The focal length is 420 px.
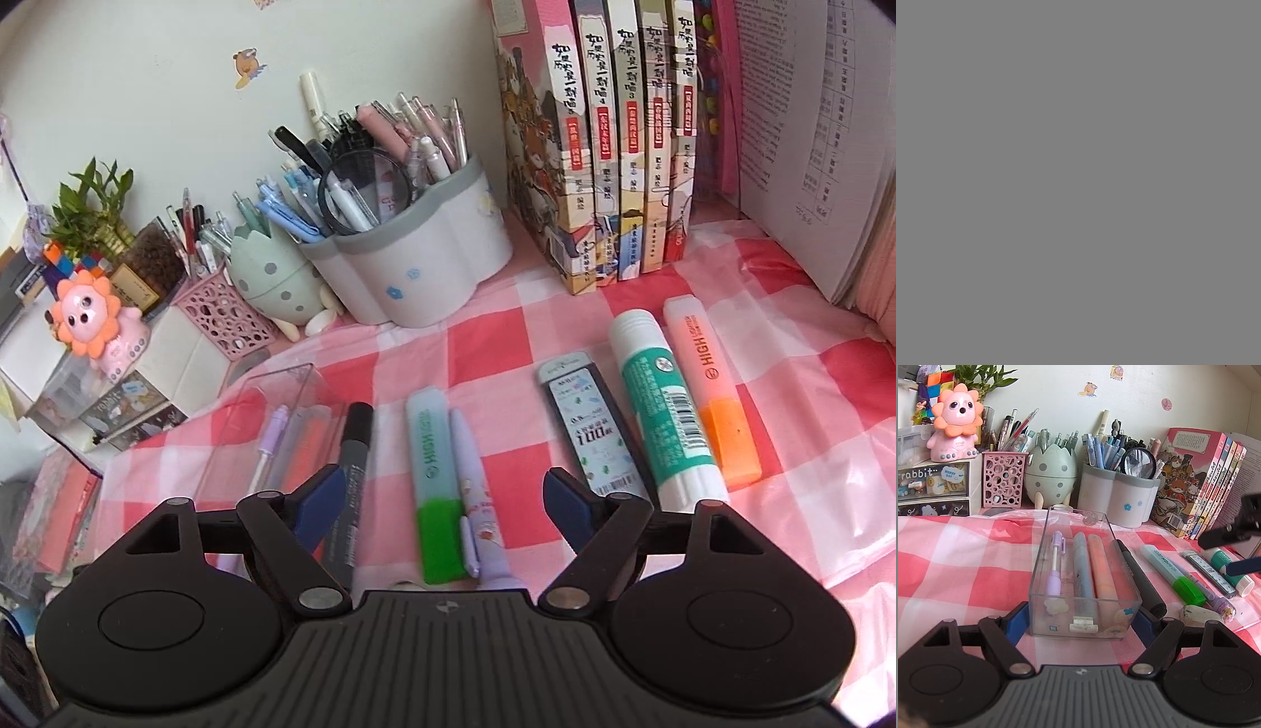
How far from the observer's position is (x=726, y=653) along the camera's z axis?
0.038m

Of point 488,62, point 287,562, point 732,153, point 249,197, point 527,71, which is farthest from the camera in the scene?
point 249,197

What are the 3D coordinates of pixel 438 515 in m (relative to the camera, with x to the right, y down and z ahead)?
(-0.004, 0.066, 0.194)

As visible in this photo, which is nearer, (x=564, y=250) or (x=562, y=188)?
(x=562, y=188)

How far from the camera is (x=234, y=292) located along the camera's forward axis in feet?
1.156

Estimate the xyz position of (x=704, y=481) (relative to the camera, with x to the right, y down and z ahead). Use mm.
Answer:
(100, 40, 137)

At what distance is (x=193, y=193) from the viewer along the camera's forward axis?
13.21 inches

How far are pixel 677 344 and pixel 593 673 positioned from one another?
0.200 metres

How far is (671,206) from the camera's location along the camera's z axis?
8.54 inches

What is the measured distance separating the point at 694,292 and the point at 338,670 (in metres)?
0.263

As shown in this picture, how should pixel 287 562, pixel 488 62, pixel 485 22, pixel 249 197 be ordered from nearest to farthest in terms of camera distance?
1. pixel 287 562
2. pixel 485 22
3. pixel 488 62
4. pixel 249 197

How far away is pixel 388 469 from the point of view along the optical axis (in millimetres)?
240

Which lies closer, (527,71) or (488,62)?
(527,71)

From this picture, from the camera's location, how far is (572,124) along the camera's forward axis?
18.5 cm

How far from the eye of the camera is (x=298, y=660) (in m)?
0.042

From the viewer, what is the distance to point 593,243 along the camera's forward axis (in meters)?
0.239

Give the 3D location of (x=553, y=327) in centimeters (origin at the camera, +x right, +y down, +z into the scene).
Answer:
(6.7, -3.2, 25.8)

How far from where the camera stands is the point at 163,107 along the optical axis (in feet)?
0.859

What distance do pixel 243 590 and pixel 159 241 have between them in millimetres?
433

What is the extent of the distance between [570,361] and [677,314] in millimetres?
69

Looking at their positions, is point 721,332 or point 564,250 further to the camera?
point 564,250

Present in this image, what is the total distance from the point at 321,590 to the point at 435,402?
188mm

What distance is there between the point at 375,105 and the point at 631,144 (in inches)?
5.86
